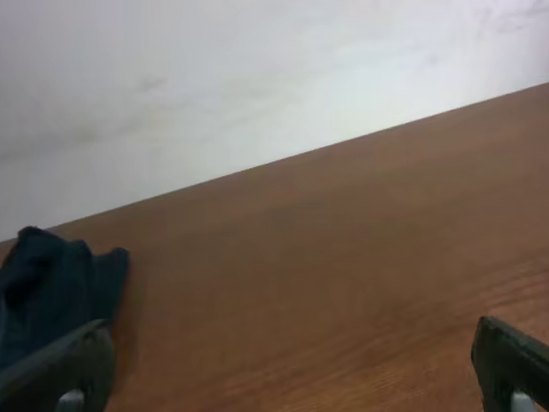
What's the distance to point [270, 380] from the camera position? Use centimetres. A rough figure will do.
~28 centimetres.
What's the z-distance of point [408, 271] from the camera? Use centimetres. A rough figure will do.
~34 centimetres.
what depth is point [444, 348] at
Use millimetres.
~268 millimetres.
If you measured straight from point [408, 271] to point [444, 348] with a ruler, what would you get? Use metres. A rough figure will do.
~0.09 metres.
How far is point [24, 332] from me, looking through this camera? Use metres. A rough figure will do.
~0.28 metres.
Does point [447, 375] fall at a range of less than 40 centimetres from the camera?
Yes.
